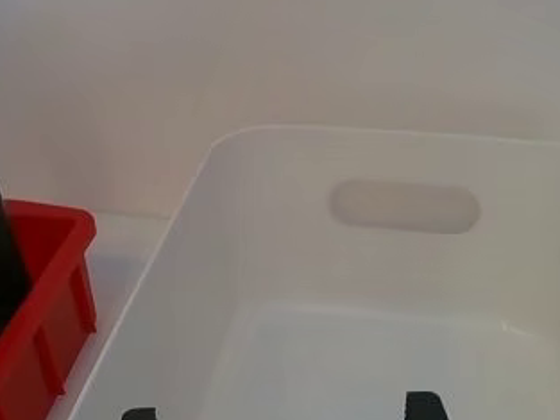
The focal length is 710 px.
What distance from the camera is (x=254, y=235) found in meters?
0.384

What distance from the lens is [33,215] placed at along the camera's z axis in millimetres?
387

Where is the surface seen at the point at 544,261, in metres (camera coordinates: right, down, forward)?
(0.134, 0.026, 0.360)

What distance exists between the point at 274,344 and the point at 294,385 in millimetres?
29

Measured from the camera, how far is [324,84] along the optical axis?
417 millimetres

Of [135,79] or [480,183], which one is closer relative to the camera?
[480,183]

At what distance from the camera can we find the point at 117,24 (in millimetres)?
419

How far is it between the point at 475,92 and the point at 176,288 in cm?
21.0

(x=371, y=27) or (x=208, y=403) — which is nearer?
(x=208, y=403)

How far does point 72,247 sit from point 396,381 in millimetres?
180

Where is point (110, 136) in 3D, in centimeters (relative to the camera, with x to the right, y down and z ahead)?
(-11.4, -4.9, 46.9)

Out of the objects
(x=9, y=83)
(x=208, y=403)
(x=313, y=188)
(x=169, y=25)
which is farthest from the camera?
(x=9, y=83)

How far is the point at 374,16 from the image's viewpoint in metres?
0.387

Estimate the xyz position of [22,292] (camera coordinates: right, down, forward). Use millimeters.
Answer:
(-129, 41, 350)

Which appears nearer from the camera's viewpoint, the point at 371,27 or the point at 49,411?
the point at 49,411

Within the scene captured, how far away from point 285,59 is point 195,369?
0.187 metres

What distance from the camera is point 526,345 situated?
37.5 centimetres

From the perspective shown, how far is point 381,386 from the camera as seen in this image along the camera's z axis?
0.360m

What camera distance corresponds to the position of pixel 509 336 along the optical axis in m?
0.380

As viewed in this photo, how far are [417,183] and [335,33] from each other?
100mm

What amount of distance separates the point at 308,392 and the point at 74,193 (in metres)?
0.242

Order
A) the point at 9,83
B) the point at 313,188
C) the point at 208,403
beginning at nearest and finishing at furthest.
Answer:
the point at 208,403 → the point at 313,188 → the point at 9,83

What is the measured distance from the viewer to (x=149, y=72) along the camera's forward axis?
434 millimetres
